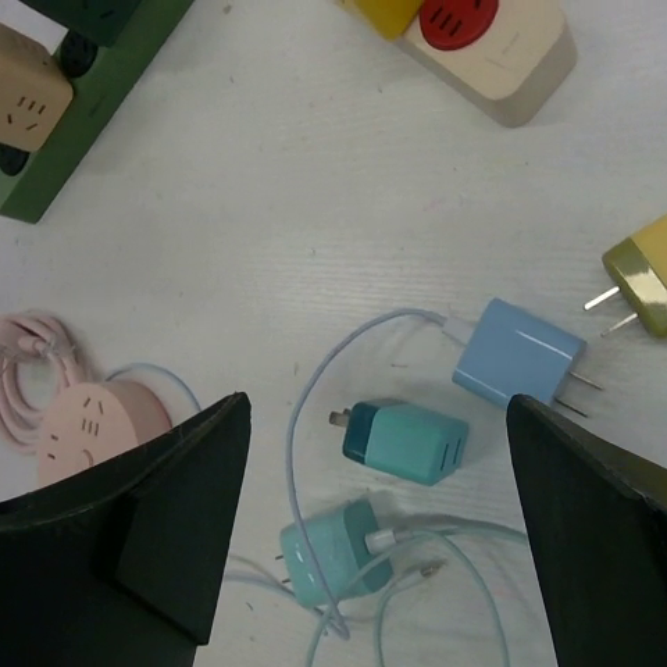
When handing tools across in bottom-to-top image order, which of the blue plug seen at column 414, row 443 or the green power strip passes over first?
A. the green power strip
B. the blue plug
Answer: B
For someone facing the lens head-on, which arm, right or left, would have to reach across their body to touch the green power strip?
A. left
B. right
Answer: A
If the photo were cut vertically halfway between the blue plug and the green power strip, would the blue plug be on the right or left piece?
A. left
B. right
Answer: B
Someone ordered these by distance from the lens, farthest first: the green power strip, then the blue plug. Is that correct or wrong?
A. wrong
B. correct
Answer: B
